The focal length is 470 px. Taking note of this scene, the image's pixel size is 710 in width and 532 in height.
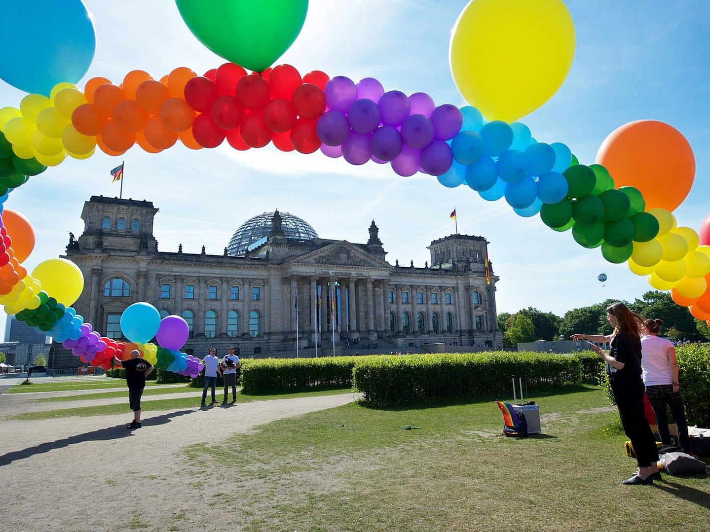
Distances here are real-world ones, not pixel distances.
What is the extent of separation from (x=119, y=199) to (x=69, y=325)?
45901 mm

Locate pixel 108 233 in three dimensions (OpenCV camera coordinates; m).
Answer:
(-28.61, -3.78, 54.77)

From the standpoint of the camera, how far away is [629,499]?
5570mm

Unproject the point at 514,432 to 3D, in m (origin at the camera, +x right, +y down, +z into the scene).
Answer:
(3.41, 3.56, 9.94)

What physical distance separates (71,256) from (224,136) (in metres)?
54.4

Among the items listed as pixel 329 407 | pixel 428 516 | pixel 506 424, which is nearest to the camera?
pixel 428 516

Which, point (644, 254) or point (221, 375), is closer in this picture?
point (644, 254)

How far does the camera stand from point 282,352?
200 feet

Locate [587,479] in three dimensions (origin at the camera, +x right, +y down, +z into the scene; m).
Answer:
(3.24, 2.98, 6.47)

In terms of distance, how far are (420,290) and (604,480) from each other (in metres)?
68.9

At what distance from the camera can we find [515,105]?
22.6 feet

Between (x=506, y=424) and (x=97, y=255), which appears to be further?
(x=97, y=255)

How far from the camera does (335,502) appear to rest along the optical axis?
19.6ft

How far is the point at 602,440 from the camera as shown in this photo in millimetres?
9058

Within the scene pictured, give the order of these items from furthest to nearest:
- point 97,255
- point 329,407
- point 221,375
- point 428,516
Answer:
1. point 97,255
2. point 221,375
3. point 329,407
4. point 428,516

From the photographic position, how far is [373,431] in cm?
1132

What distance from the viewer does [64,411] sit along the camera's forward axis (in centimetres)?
1732

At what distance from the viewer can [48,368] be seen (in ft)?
170

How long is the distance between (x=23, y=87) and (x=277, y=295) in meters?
56.6

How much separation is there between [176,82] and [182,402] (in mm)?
15922

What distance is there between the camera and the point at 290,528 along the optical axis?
512 cm

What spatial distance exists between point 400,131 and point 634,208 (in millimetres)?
3525

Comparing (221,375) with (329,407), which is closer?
(329,407)
